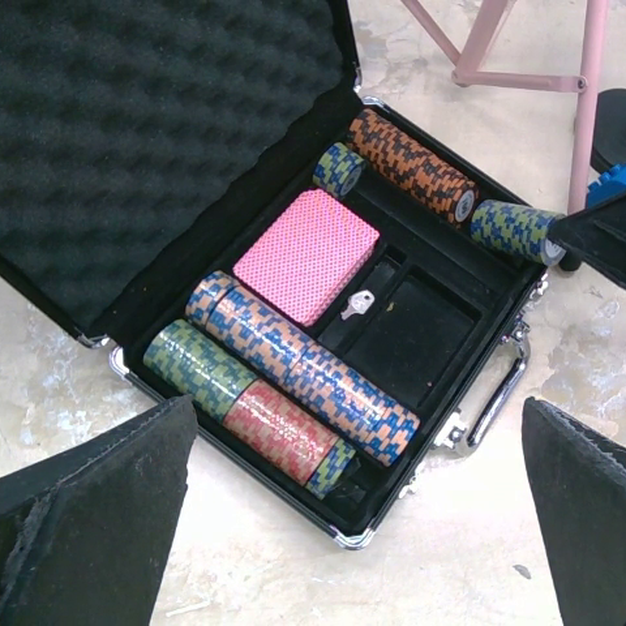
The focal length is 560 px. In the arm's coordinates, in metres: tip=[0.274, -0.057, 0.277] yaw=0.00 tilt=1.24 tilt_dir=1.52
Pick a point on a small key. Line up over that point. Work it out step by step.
Small key: at (361, 299)
Where the gripper would land: (315, 490)
Offset right in the picture ≈ 0.030 m
Offset up in the picture ≈ 0.144 m
Picture right, in the arm's axes = (cos(yaw), sin(yaw)) = (cos(0.00), sin(0.00)) = (1.000, 0.000)
Picture up, in the arm's axes = (-sin(yaw), cos(yaw)) = (0.000, 1.000)
Move = offset right × picture right + offset up × picture up = 0.030 × (1.000, 0.000) + 0.144 × (0.000, 1.000) = (0.030, 0.144) m
Target = tip + move = (0.274, -0.057) + (0.030, 0.144) = (0.304, 0.087) m
Length of the move = √(0.030² + 0.144²) = 0.147 m
Lined up to begin with (within 0.02 m)? 0.147 ≥ 0.02, so no
